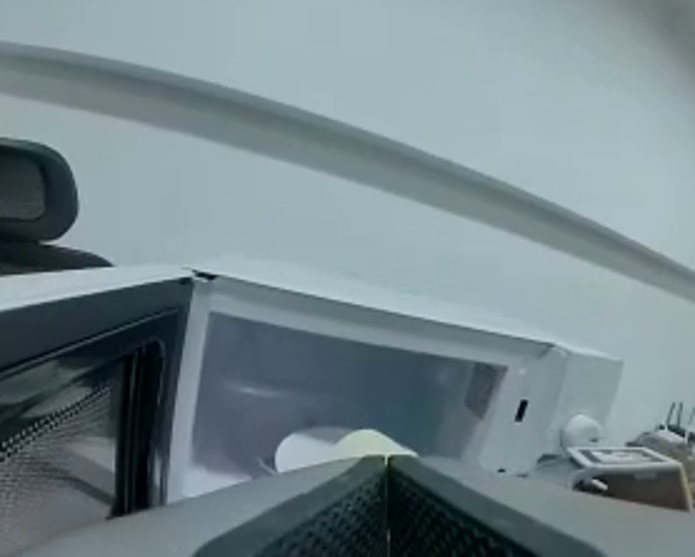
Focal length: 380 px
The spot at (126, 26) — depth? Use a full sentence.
The camera is separated from the spot at (126, 26) by 105.6 cm.

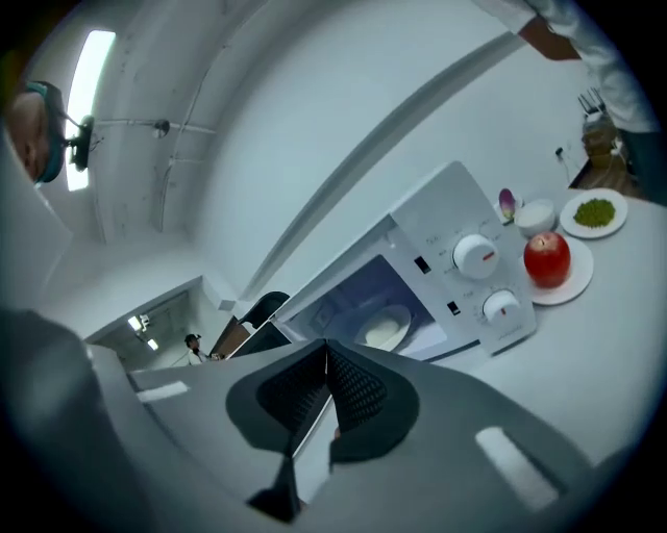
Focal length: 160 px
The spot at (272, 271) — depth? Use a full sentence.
The camera is separated from the spot at (272, 271) by 184.1 cm.

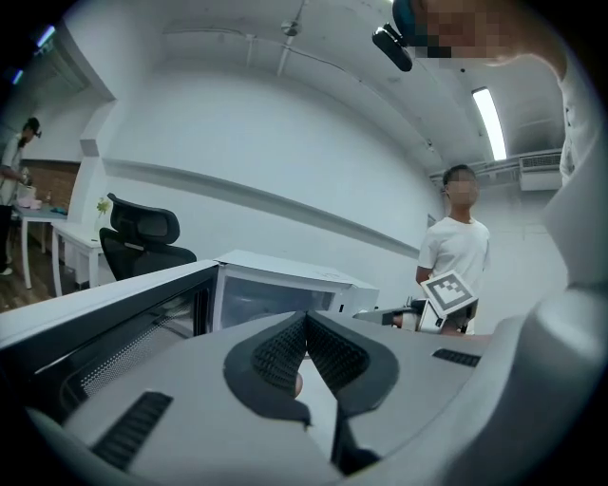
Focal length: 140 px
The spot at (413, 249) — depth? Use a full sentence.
The camera is separated from the spot at (413, 249) by 221.0 cm.

